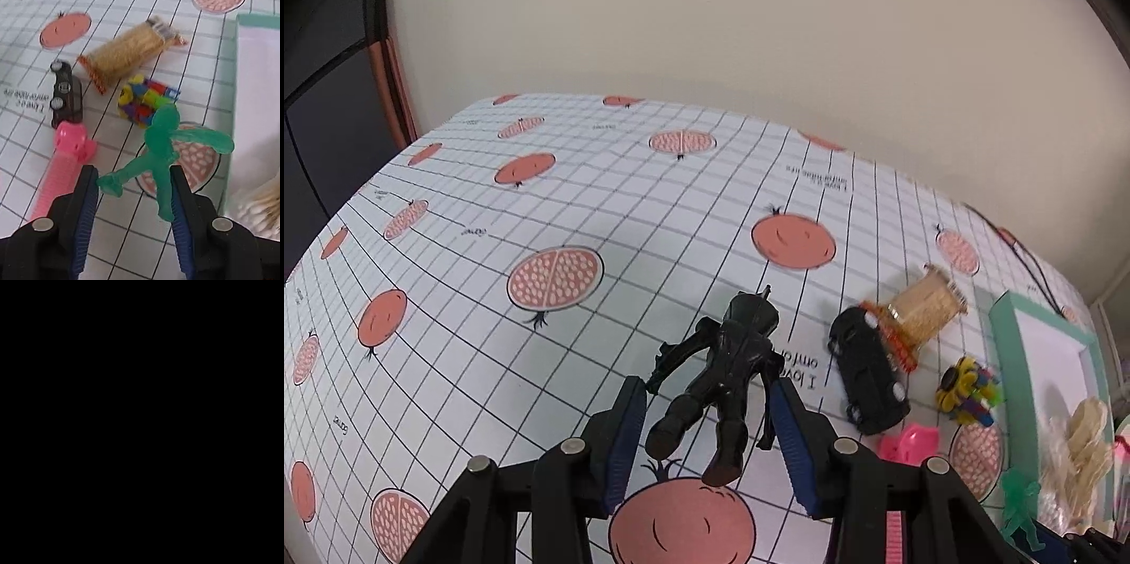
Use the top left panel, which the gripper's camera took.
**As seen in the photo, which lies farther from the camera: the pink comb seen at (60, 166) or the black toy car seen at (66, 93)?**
black toy car

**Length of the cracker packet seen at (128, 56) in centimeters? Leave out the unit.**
9.3

